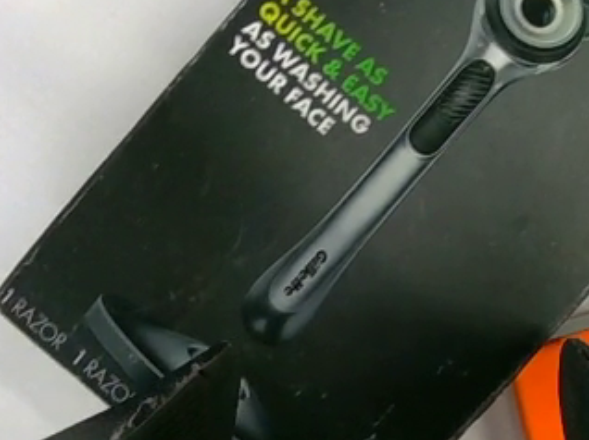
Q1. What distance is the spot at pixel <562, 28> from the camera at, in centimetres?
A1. 14.7 centimetres

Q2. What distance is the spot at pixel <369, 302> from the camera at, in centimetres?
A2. 15.3 centimetres

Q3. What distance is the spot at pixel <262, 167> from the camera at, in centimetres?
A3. 15.6 centimetres

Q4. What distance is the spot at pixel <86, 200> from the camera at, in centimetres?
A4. 16.2 centimetres

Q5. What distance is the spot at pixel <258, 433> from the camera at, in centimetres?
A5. 15.6 centimetres

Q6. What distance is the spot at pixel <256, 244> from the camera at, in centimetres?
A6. 15.6 centimetres

